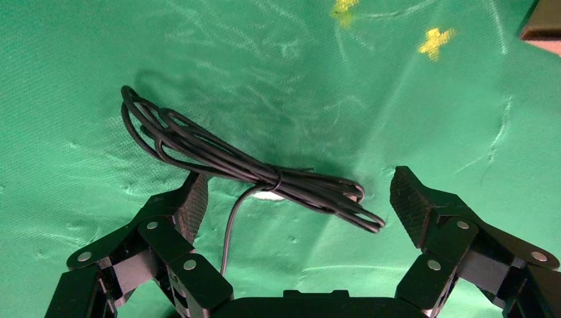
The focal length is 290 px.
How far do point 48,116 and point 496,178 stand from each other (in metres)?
0.26

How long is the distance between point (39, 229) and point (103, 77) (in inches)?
3.44

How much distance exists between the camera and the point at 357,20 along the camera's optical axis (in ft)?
0.43

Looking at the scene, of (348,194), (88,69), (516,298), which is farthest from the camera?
(348,194)

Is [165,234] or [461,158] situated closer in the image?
[165,234]

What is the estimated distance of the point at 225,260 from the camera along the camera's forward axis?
0.574ft

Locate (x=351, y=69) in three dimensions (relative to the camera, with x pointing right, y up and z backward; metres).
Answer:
(0.034, 0.046, -0.142)

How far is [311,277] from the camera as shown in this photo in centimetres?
20.3

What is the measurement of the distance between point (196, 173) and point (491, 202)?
207 mm

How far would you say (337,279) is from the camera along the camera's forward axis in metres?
0.21

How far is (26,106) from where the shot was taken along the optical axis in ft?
0.39

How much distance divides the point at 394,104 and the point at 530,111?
0.10m

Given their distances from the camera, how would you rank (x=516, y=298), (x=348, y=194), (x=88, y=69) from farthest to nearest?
(x=348, y=194) > (x=88, y=69) > (x=516, y=298)

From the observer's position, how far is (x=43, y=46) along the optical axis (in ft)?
0.37

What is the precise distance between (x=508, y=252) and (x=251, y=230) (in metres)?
0.12

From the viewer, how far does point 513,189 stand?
0.21 m

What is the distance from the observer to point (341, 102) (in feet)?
0.49

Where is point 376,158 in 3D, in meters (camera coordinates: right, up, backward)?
(0.055, 0.002, -0.169)

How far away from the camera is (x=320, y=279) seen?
0.21 m

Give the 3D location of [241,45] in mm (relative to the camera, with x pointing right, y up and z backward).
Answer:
(-18, 51, -127)

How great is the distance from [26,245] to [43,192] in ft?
0.11

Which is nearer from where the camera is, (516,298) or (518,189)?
(516,298)

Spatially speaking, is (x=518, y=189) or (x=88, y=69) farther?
(x=518, y=189)
